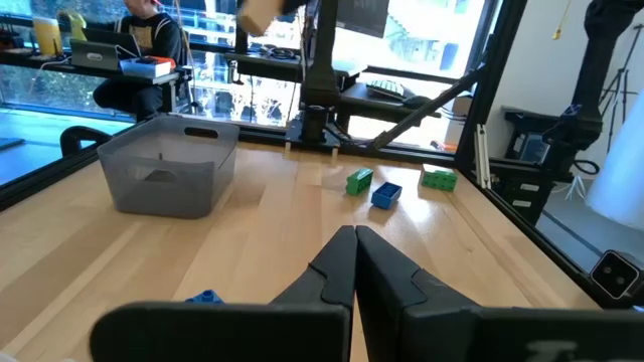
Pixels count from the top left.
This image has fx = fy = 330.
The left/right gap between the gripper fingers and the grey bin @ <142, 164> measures 24cm to the left.
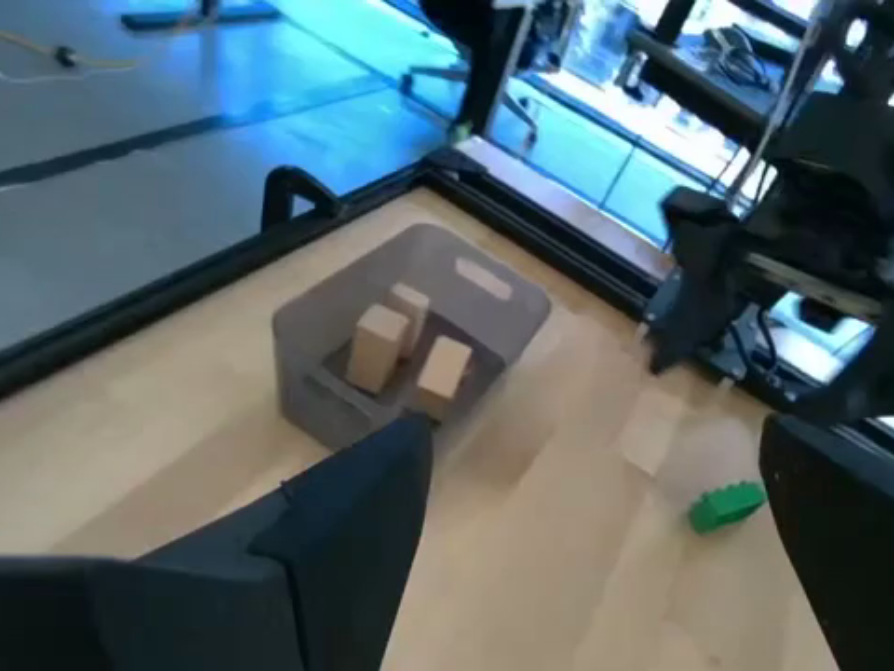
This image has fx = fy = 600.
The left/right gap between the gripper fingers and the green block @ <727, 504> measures 15cm to the right.
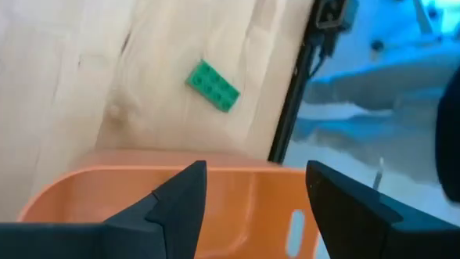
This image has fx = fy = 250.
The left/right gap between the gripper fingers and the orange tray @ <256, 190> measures 3cm to the right.
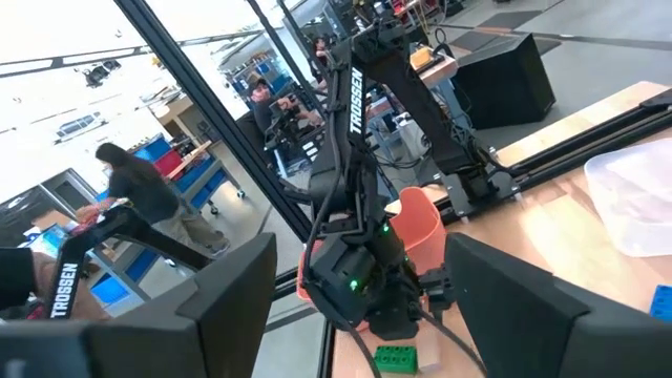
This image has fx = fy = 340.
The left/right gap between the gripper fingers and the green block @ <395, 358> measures 8cm to the right.
